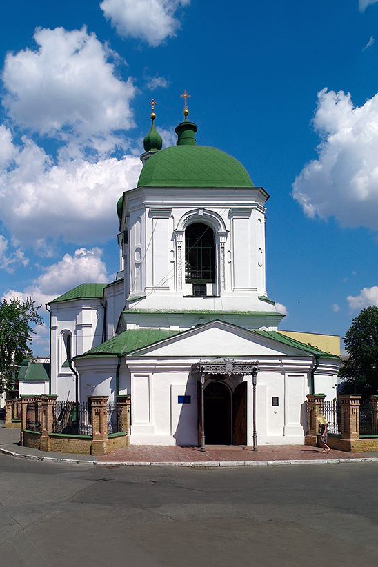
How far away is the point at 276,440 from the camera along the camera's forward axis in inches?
770

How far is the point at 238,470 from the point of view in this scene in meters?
14.7

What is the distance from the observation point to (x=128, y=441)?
62.8ft

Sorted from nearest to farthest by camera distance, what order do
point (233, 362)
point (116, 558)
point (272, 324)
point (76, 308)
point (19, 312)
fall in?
point (116, 558), point (233, 362), point (272, 324), point (76, 308), point (19, 312)

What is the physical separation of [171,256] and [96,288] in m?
13.4

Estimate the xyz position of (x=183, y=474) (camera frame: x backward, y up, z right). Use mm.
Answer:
(-14083, -4762, -147)

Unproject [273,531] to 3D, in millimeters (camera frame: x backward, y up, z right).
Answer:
(-7978, -3501, 1193)

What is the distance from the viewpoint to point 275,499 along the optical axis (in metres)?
10.5

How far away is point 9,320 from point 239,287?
2861 centimetres

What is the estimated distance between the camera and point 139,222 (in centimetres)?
2516

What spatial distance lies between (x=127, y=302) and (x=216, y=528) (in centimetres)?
1655

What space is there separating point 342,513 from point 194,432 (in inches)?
423

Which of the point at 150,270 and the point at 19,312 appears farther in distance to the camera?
the point at 19,312

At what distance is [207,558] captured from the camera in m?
6.70

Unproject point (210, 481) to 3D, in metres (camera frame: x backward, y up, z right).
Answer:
(-12.89, -4.52, 0.48)

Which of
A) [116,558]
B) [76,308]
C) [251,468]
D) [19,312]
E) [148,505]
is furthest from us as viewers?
[19,312]

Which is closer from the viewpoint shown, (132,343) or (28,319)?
(132,343)

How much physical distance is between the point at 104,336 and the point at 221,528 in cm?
2716

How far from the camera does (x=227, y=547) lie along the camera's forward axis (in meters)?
7.16

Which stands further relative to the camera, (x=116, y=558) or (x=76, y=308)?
(x=76, y=308)

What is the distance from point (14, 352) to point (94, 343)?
51.7 ft

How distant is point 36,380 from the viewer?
37.2m

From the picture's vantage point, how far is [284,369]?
20177 mm
